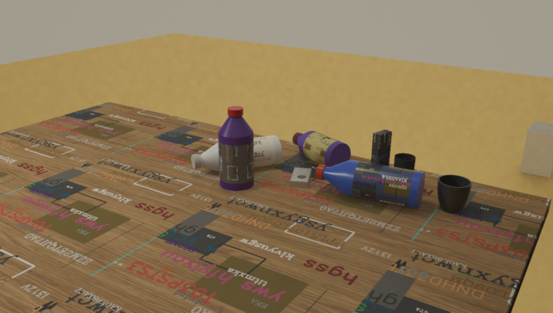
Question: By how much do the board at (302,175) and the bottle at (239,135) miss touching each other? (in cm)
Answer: 7.3 centimeters

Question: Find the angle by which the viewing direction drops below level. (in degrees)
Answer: 21°

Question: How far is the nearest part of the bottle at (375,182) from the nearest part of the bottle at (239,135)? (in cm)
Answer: 12.5 centimeters

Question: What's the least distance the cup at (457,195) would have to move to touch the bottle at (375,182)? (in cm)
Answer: 2.5 centimeters

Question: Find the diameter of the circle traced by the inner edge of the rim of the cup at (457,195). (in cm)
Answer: 5.4 centimeters

